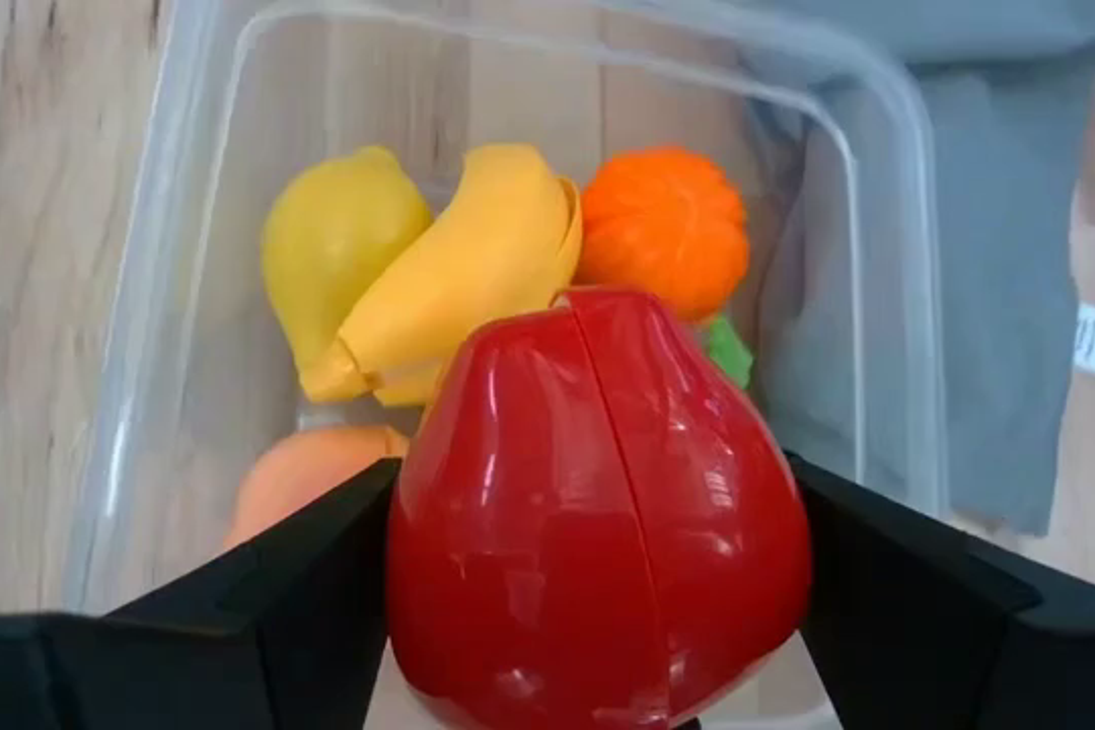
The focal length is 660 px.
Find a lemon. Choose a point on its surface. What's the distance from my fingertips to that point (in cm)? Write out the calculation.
Where the fingertips would meet: at (582, 487), depth ≈ 11.0 cm
Lemon: at (323, 232), depth ≈ 15.1 cm
Forward = object depth - fingertip depth = 15.1 - 11.0 = 4.1 cm
Right of the fingertips ≈ -5.6 cm
Down from the fingertips ≈ -5.1 cm
Straight-line distance = sqrt(forward^2 + right^2 + down^2) = sqrt(4.1^2 + (-5.6)^2 + (-5.1)^2) = 8.6 cm
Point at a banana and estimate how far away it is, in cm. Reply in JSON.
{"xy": [465, 256], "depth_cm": 13.5}
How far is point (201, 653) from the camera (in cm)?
5.1
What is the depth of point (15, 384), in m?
0.170
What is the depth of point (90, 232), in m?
0.179
